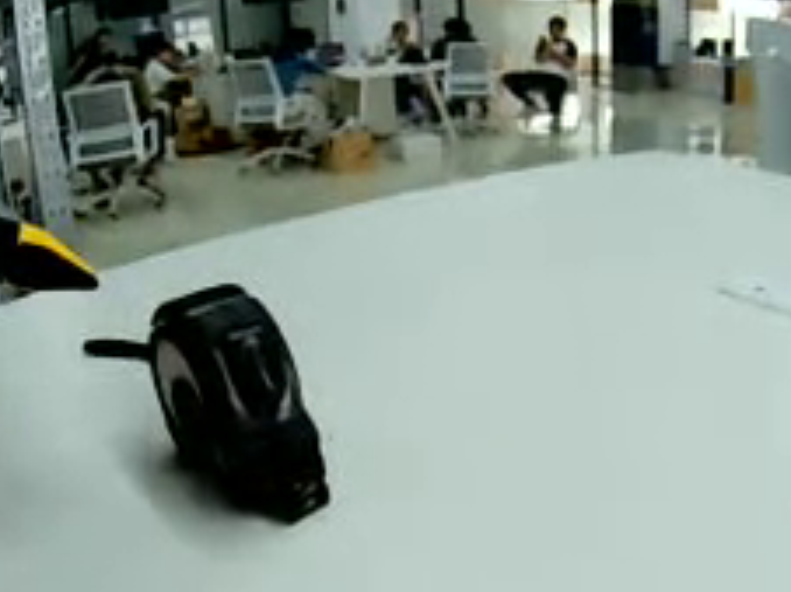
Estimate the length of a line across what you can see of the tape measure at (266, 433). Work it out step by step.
Actual size ≈ 11.4 cm
Endpoints: (158, 308), (328, 504)
Size in the image = √((328 - 158)² + (504 - 308)²) = 259 px
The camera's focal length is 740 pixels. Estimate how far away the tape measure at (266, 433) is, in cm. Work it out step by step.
Distance = focal length · actual size / size in the image = 740 · 11.4 / 259 = 32.6 cm
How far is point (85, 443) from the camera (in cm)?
37.8
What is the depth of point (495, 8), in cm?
524.1
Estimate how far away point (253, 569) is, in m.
0.282
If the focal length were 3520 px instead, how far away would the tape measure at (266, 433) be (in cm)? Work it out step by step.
Distance = focal length · actual size / size in the image = 3520 · 11.4 / 259 = 154.9 cm
